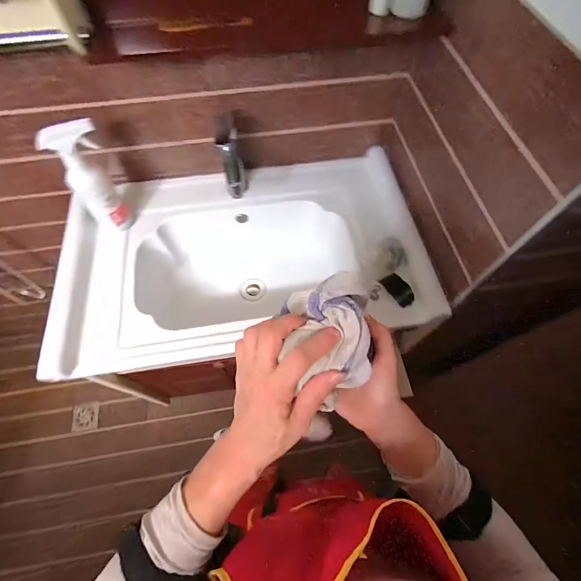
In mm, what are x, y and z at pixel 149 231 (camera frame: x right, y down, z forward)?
(-323, -135, 717)

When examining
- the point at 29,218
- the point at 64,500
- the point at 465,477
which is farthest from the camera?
the point at 64,500

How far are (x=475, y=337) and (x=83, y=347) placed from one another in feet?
2.331

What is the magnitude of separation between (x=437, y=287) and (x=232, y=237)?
0.490 meters

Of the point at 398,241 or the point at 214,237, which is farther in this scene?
the point at 214,237

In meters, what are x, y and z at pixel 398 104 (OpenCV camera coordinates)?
(0.236, -0.409, 0.688)

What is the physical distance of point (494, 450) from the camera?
52.9cm

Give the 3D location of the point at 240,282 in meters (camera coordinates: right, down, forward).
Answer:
(-0.132, -0.021, 0.826)

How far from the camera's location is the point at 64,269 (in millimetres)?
626

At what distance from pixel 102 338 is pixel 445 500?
1.955 feet

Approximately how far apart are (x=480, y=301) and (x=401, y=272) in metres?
0.161

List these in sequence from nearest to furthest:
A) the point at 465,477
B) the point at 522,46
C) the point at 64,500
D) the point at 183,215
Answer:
the point at 465,477, the point at 522,46, the point at 183,215, the point at 64,500

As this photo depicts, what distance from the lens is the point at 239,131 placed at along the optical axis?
0.691 meters

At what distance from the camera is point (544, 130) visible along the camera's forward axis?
36.9 centimetres

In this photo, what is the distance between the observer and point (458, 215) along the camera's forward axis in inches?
21.69

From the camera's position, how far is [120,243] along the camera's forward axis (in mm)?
696

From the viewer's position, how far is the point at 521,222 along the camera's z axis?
418mm

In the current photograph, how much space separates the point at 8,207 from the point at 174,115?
521mm

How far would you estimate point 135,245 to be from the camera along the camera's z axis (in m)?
0.701

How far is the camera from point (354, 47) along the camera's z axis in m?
0.545

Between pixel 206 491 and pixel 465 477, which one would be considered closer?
pixel 206 491

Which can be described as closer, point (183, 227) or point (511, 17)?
point (511, 17)

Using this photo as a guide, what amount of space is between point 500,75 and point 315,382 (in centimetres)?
47.5
